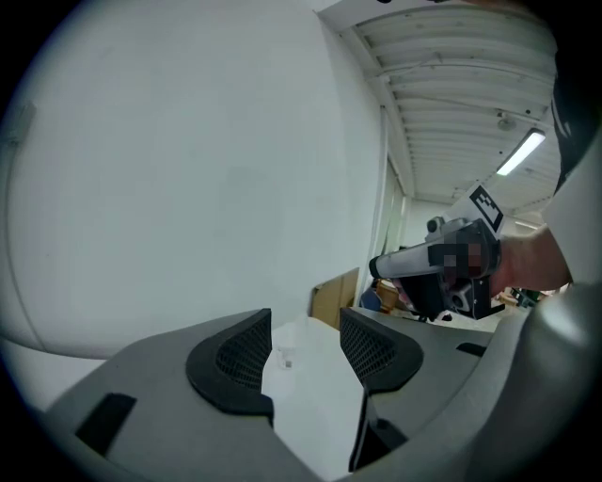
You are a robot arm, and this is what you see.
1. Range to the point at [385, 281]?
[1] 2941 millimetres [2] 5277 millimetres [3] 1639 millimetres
3
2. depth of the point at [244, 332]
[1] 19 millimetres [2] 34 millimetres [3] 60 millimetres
3
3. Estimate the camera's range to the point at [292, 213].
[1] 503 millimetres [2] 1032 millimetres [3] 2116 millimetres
1
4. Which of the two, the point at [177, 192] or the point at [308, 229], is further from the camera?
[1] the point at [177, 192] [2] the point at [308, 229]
2
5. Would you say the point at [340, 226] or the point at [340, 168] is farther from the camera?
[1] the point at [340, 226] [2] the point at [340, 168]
1
